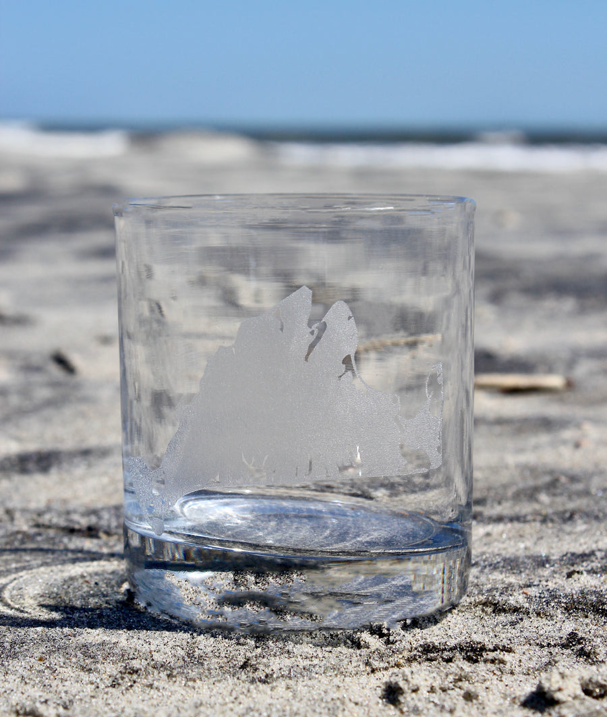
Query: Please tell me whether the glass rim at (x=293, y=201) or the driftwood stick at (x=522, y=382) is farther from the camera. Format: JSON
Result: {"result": "driftwood stick"}
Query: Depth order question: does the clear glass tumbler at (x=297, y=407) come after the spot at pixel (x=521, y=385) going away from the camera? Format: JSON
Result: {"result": false}
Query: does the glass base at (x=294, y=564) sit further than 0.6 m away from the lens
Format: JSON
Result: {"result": false}
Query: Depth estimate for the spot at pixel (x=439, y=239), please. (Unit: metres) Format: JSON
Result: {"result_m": 0.306}
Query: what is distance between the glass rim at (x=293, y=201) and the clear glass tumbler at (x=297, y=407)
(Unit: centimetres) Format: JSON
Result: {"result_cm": 4.9}
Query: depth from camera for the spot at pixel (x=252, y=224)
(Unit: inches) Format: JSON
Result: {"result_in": 11.8}
